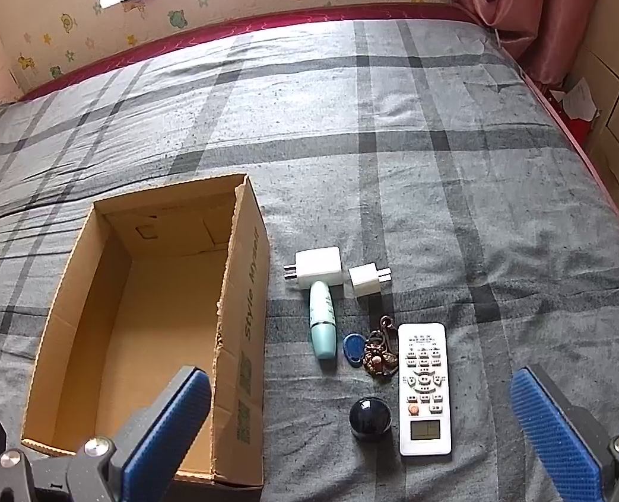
- camera-to-spot at (x=370, y=150) distance: 539 mm.
- camera-to-spot at (x=301, y=457) distance: 297 mm.
- camera-to-spot at (x=209, y=82) distance: 762 mm.
- camera-to-spot at (x=335, y=326) distance: 364 mm.
- camera-to-spot at (x=152, y=215) distance: 412 mm.
- camera-to-spot at (x=584, y=121) distance: 1027 mm.
- distance camera to the spot at (x=435, y=322): 357 mm.
